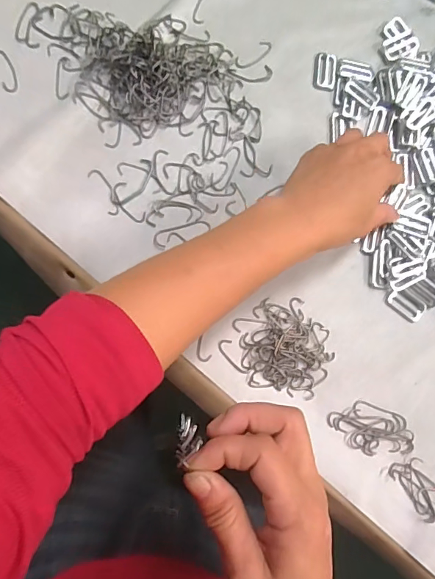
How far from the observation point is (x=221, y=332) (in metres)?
0.354

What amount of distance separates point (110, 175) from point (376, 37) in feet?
0.905

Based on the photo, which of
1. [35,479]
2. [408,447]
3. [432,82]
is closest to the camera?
[35,479]

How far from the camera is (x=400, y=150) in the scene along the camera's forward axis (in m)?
0.391

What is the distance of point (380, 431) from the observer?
0.352m

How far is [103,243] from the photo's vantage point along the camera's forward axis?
36.2 cm

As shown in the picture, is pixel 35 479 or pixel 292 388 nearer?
pixel 35 479

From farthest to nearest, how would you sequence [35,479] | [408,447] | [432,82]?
[432,82], [408,447], [35,479]

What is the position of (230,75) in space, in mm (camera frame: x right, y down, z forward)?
(12, -187, 393)

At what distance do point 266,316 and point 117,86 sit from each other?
22.7cm

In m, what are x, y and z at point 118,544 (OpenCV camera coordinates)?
(-0.080, 0.209, 0.349)

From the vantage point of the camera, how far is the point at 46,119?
1.237 ft

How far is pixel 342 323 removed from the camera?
363 millimetres

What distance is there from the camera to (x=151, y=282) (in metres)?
0.248

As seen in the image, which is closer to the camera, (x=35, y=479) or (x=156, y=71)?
(x=35, y=479)

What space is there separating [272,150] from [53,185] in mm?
185

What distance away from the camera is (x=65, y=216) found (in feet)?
1.192

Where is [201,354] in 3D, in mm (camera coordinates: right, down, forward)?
(-12, 53, 350)

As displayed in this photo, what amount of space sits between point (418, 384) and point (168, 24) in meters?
0.378

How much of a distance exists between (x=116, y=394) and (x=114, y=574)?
0.631 feet

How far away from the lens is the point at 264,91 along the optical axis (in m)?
0.393

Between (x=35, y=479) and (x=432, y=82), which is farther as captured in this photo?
(x=432, y=82)

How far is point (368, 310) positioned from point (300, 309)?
2.36 inches
